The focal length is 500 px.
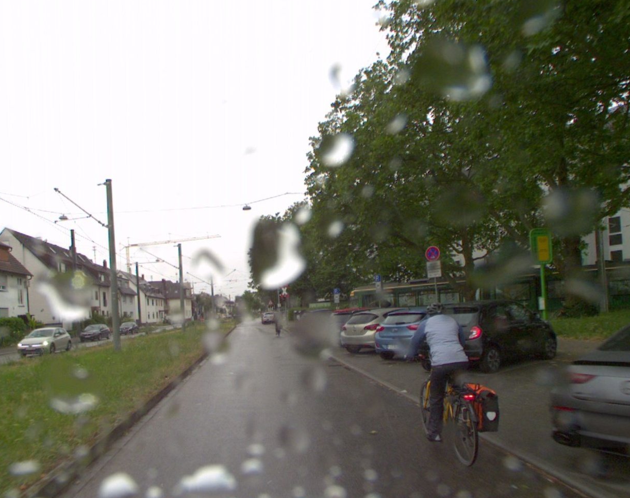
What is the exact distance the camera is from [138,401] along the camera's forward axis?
24.2 ft

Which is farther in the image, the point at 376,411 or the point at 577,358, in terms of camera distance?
the point at 376,411

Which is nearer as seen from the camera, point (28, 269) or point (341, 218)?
point (341, 218)

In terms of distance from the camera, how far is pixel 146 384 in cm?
913

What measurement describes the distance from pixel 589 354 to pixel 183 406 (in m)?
5.80

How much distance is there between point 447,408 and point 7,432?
4.93m

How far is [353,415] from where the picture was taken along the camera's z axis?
732 cm

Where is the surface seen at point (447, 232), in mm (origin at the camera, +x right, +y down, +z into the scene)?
(9117, -977, 39367)

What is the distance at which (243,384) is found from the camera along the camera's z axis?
10.6 meters

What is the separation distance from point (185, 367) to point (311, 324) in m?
22.2

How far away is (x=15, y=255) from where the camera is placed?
50794mm

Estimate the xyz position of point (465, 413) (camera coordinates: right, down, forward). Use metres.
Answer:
(1.37, 1.54, 4.95)

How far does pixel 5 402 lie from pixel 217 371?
6.91 meters

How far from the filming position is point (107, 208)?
19024 mm

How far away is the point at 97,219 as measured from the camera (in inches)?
751

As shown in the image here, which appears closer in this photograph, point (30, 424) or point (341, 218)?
point (30, 424)

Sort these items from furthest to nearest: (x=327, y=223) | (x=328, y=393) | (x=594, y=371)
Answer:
(x=327, y=223), (x=328, y=393), (x=594, y=371)

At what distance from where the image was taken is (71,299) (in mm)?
55112

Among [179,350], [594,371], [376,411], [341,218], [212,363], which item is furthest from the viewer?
[341,218]

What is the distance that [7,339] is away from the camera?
34.0 m

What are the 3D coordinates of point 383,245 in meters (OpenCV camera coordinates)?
(4.59, -0.14, 38.96)

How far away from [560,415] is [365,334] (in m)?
11.9

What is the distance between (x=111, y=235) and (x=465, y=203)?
22128 mm
